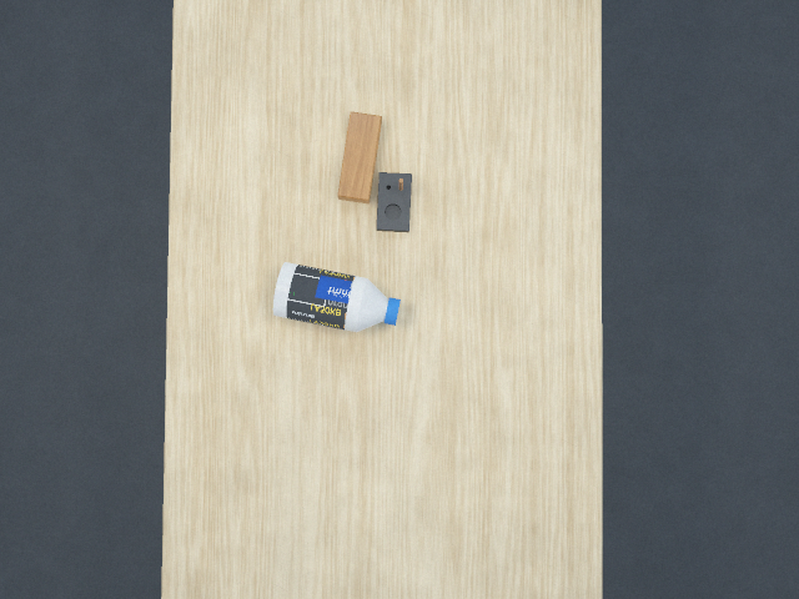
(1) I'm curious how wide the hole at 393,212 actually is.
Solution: 1.9 centimeters.
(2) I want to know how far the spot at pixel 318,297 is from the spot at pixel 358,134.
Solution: 19.8 centimeters.
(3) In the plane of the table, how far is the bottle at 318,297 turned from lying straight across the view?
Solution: 11°.
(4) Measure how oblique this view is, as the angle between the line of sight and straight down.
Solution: 2°.
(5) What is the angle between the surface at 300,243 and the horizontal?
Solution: 0°.
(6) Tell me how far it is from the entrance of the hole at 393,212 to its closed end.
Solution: 0.8 centimeters.
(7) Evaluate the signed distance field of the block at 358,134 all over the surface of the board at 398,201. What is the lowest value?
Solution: 0.6 centimeters.
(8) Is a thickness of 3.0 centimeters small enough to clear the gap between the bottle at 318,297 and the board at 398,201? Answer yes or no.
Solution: Yes.
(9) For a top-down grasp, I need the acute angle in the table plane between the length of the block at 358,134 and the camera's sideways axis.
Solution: 82°.
